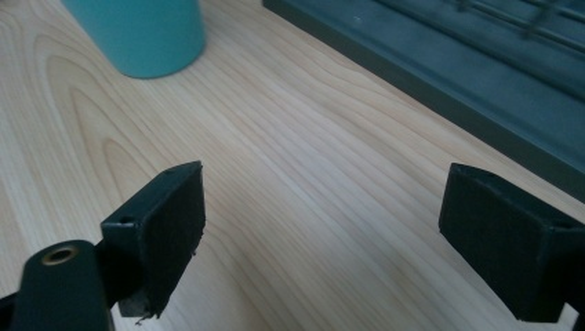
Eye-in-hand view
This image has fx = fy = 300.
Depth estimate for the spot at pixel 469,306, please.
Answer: Approximately 4.2 inches.
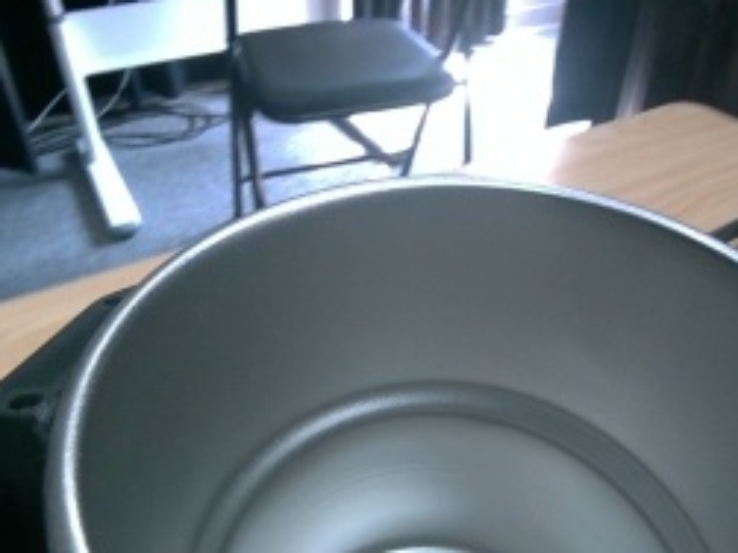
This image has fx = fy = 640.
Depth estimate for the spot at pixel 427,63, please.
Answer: Approximately 44.4 inches.
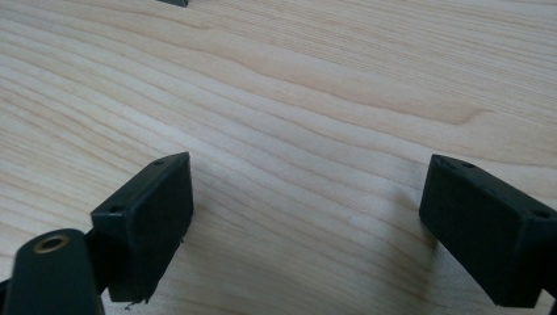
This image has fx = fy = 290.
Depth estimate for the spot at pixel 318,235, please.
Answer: Approximately 3.9 inches.
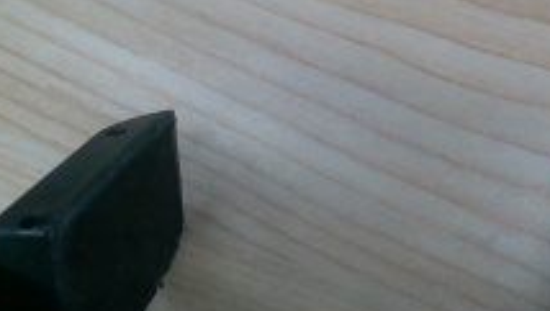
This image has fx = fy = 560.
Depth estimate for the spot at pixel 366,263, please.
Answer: Approximately 3.9 inches.
